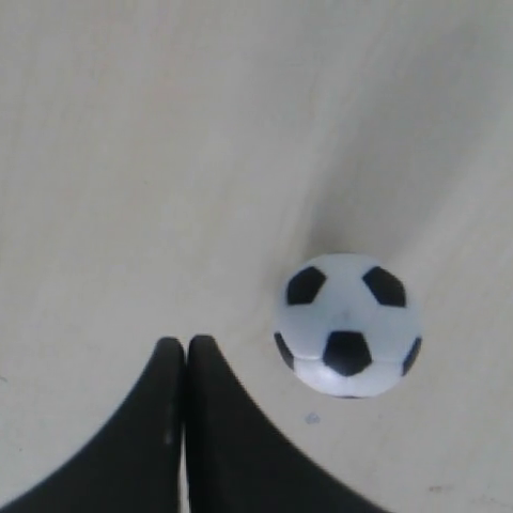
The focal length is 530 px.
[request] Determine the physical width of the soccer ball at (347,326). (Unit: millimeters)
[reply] approx. 32 millimeters
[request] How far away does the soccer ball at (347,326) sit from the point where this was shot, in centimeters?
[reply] approx. 11.2 centimeters
